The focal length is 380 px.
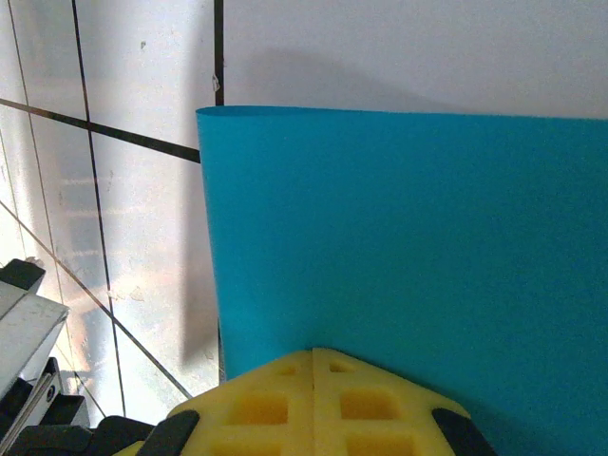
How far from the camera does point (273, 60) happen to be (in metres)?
0.083

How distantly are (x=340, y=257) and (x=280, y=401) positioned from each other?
30mm

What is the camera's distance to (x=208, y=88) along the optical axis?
4.01 inches

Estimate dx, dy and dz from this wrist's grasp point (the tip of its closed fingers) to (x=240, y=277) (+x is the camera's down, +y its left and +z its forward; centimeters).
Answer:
(-2.3, 1.8, 0.0)

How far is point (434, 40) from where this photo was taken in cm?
5.9

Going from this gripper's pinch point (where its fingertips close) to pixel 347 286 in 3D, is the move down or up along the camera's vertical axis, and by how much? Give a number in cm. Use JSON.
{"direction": "up", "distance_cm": 2.3}

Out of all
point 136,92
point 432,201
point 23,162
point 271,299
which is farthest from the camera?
point 23,162

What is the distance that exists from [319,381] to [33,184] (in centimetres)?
27.7

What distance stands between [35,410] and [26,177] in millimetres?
204

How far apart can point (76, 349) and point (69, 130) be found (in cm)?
17.6

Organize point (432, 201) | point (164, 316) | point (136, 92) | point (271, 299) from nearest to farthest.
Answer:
point (432, 201) → point (271, 299) → point (136, 92) → point (164, 316)

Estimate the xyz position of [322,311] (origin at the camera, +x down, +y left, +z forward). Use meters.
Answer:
(0.017, -0.004, 0.082)

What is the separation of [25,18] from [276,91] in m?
0.196

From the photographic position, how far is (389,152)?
0.062 m

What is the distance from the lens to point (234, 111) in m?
0.085

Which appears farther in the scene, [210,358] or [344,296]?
[210,358]

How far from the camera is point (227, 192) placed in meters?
0.086

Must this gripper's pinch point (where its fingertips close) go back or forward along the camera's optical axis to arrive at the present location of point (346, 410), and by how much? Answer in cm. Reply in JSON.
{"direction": "back", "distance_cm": 2.2}

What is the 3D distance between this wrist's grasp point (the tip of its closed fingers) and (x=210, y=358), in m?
0.056

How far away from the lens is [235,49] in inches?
3.59

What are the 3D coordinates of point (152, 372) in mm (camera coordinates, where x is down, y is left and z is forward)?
(67, 72, 178)

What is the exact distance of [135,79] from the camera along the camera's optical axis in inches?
5.06

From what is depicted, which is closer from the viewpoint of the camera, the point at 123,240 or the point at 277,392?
the point at 277,392

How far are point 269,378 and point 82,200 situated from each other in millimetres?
169

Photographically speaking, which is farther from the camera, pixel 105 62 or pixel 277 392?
pixel 105 62

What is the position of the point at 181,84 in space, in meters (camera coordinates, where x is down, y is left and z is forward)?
(-0.044, 0.036, 0.110)

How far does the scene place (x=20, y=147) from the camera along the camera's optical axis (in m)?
0.267
